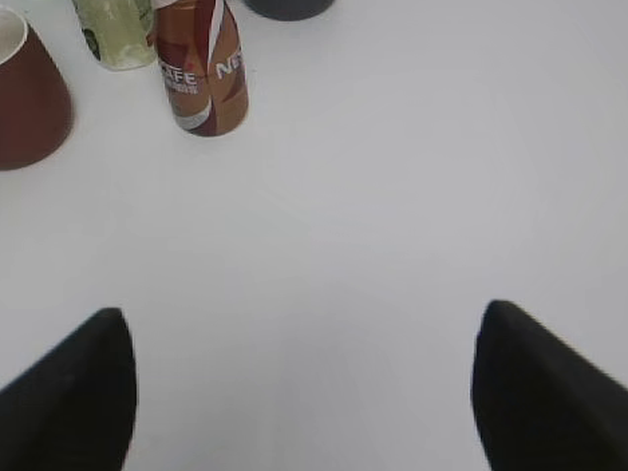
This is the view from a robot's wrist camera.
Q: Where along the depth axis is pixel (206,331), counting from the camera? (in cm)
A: 38cm
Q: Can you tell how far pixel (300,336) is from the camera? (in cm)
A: 37cm
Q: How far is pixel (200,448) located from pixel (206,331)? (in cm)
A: 7cm
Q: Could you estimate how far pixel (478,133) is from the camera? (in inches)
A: 18in
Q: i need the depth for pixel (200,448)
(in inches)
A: 13in
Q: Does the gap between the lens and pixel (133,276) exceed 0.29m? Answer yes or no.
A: yes
